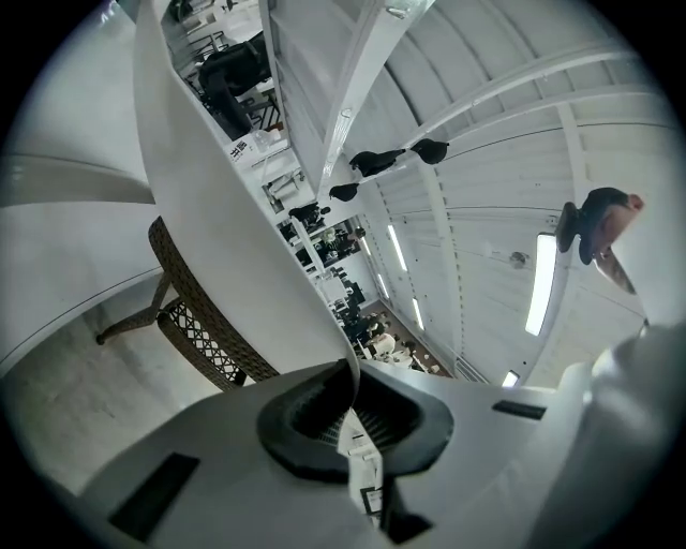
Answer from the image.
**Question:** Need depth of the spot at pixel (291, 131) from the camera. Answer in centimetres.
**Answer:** 88

